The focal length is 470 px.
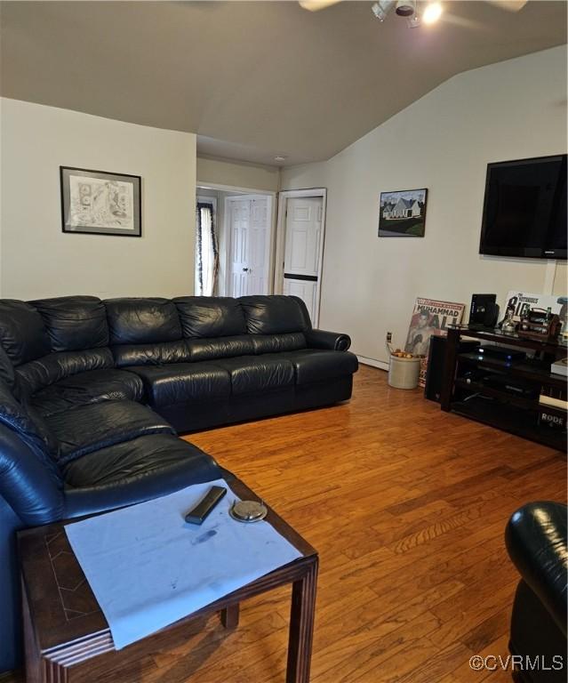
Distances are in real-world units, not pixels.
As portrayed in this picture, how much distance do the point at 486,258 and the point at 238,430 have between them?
9.00ft

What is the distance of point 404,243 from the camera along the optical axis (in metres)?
5.11

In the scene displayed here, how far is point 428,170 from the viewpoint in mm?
4793

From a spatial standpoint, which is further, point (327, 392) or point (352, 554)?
point (327, 392)

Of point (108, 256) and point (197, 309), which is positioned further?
point (108, 256)

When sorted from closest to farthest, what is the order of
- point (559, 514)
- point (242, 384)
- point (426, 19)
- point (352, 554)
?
point (559, 514) < point (352, 554) < point (426, 19) < point (242, 384)

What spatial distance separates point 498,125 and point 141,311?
3.45m

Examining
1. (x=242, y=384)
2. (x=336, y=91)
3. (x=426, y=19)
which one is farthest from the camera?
(x=336, y=91)

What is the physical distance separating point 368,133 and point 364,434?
141 inches

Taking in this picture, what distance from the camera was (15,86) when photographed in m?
3.85

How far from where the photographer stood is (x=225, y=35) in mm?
3584

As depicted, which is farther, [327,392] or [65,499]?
[327,392]

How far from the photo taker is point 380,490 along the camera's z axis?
269cm

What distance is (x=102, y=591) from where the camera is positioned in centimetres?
110

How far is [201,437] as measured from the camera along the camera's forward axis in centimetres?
333

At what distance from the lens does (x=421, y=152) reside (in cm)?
485

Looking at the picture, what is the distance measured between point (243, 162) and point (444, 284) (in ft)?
10.9

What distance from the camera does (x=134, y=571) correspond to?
1.16 m

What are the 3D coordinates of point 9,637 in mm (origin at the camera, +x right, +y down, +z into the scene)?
(-811, 872, 1401)

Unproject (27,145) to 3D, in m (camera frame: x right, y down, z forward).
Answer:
(-2.23, -1.70, 4.12)

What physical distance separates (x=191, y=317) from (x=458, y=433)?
7.52ft

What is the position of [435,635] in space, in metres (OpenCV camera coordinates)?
(0.54, 1.05, 1.70)

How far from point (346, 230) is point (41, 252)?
11.1 feet
